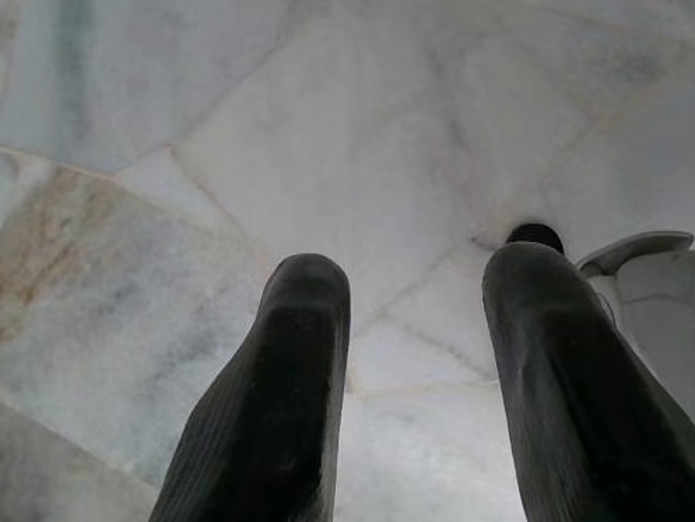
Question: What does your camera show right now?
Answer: My two dark gripper fingers are over a pale, marble-like stone surface, with a grey and white object partly in view at the right edge.

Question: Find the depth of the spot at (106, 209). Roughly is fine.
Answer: 74 centimeters

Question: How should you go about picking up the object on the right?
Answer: Move right first, then grip it gently.

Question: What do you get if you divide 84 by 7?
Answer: 84 divided by 7 is 12.

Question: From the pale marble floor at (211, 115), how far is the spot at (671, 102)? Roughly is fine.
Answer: 53 centimeters

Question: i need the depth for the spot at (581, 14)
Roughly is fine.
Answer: 61 centimeters

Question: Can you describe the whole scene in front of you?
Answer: I'm looking at a pale stone surface made of irregular pieces, with grey veining and a rusty brown patch on the left. My two black gripper fingers reach in from the bottom, spread apart. On the right, partly hidden by one finger, there is a grey and white object with a curved part, and something black shows just past the fingertip.

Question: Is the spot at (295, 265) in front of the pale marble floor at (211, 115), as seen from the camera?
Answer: yes

